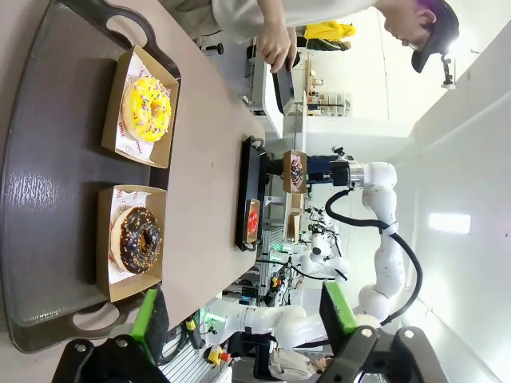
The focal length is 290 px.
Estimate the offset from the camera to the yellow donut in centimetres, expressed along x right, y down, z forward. (-13.9, -11.5, 36.0)
